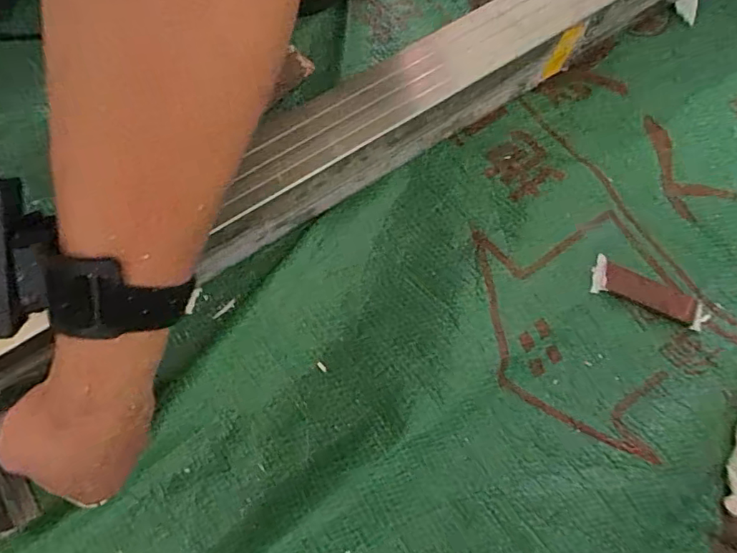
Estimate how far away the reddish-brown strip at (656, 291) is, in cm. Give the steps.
Endpoints: (591, 271), (704, 324)
Physical size ≈ 9.5 cm
Apparent size = √((704 - 591)² + (324 - 271)²) = 125 px
Focal length ≈ 530 px
Distance from the camera = focal length × physical size / apparent size = 530 × 9.5 / 125 = 40.3 cm
